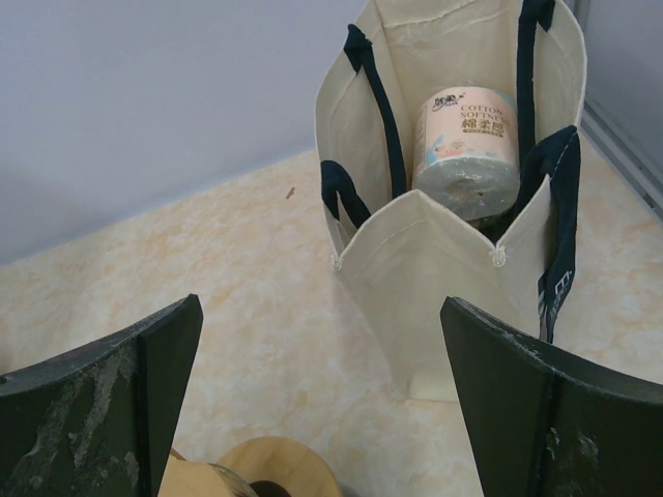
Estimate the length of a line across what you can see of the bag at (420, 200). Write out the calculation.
Actual size ≈ 15.3 cm
Endpoints: (323, 200), (576, 200)
Size in pixels = 576 − 323 = 253 px
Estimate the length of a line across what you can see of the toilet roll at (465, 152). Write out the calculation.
Actual size ≈ 9.9 cm
Endpoints: (415, 149), (516, 157)
Size in pixels = √((516 − 415)² + (157 − 149)²) = 101 px
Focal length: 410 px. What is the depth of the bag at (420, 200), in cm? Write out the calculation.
Depth = focal length × actual size ÷ size in pixels = 410 × 15.3 ÷ 253 = 24.8 cm
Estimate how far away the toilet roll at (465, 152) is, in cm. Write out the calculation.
Depth = focal length × actual size ÷ size in pixels = 410 × 9.9 ÷ 101 = 40.2 cm
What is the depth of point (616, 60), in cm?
53.3
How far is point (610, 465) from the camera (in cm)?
6.4
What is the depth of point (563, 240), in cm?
25.9
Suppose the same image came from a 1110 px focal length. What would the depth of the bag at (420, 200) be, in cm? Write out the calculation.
Depth = focal length × actual size ÷ size in pixels = 1110 × 15.3 ÷ 253 = 67.1 cm
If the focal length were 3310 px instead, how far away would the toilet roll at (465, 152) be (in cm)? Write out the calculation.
Depth = focal length × actual size ÷ size in pixels = 3310 × 9.9 ÷ 101 = 324.4 cm
